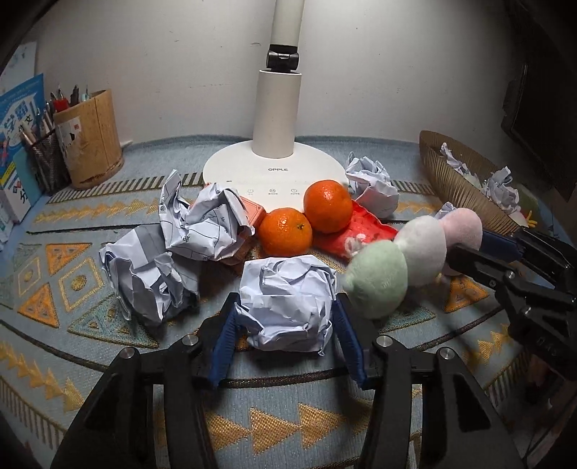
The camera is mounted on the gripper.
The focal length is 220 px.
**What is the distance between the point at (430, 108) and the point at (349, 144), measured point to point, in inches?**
around 6.6 inches

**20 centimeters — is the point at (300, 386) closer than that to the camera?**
yep

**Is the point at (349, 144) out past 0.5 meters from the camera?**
nope

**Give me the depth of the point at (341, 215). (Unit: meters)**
around 0.152 meters

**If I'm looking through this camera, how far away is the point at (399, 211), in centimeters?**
around 22.7 centimeters

